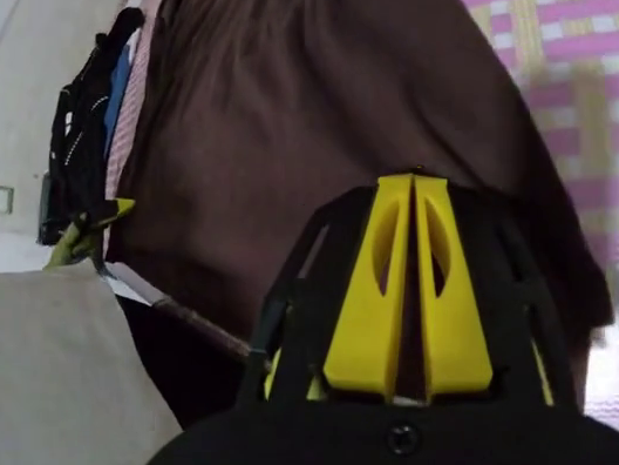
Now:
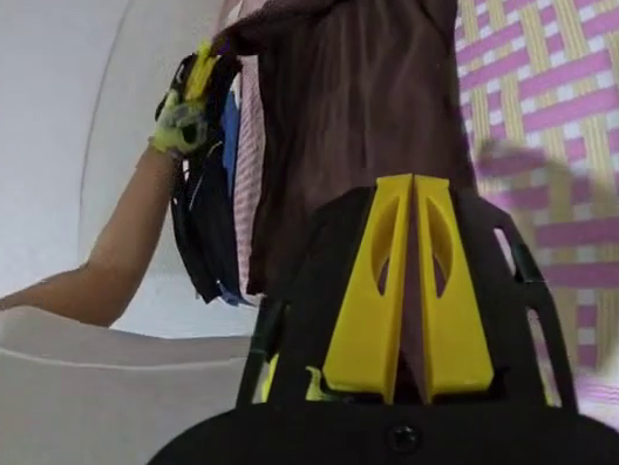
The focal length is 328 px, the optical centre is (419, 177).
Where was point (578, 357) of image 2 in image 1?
hidden
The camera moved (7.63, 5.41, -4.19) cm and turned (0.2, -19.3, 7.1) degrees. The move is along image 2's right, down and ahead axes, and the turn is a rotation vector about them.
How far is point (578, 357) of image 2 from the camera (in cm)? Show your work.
In image 1: hidden, so can't triangulate
Depth ≈ 14.2 cm
